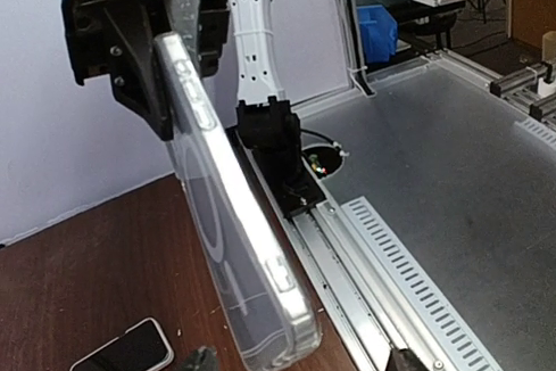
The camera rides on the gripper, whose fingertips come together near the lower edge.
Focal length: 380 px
Question: In the direction the gripper is pointing, how far off is the phone located at <131, 357> (millimeters)? A rough figure will do. Leave out the unit.
Answer: 213

Question: You're looking through the wrist camera. How would you move to aim straight at the phone located at <131, 357> (millimeters)? A rough figure will do. Leave out the unit. Count right and down as positive.
Answer: (-215, 300)

